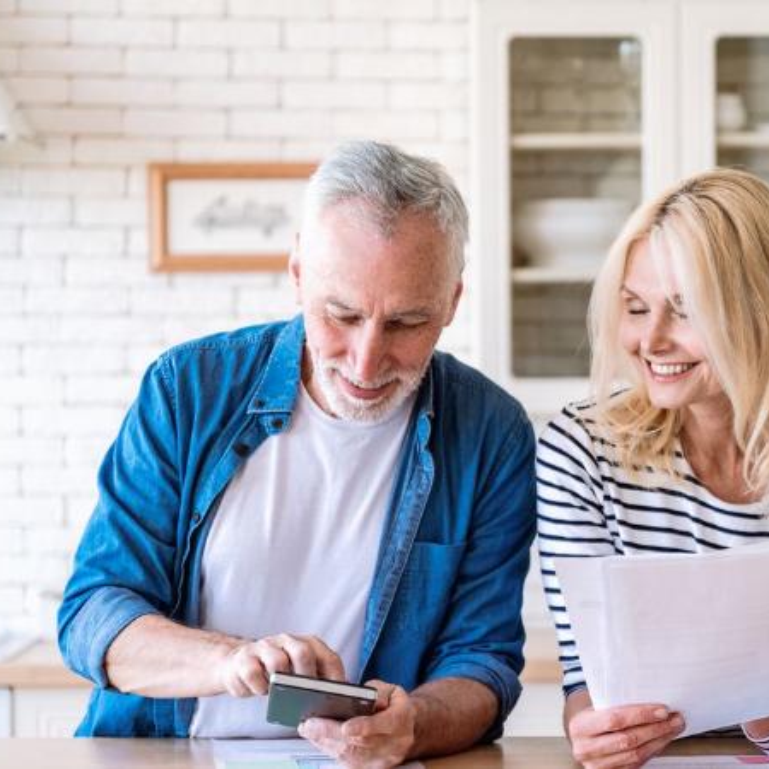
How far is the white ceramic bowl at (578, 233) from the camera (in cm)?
350.8
